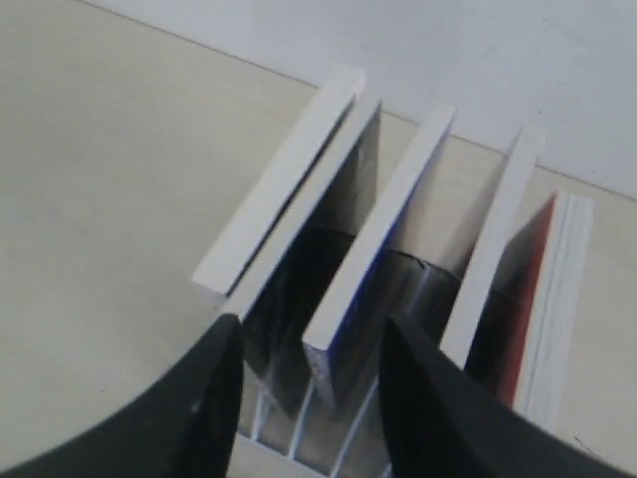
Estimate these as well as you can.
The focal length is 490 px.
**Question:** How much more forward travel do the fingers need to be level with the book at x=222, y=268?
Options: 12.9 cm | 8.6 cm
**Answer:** 8.6 cm

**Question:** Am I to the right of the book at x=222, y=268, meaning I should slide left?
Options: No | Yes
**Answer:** Yes

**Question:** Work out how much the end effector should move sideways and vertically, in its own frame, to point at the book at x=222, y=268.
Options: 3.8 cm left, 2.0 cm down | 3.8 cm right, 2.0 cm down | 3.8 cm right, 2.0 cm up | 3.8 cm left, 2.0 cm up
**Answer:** 3.8 cm left, 2.0 cm down

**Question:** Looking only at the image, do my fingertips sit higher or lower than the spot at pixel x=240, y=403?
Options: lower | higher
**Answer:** higher

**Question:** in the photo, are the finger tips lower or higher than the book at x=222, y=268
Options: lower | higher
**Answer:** lower

